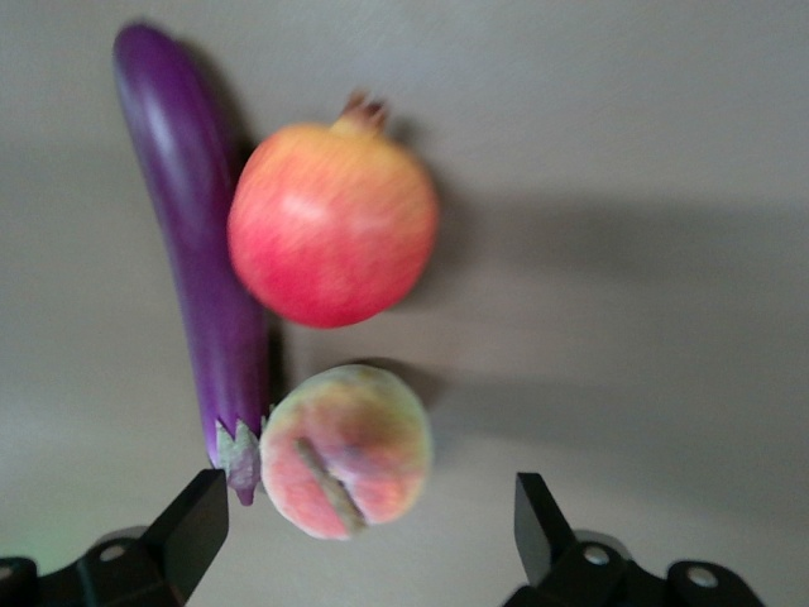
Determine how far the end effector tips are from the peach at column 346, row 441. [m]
0.035
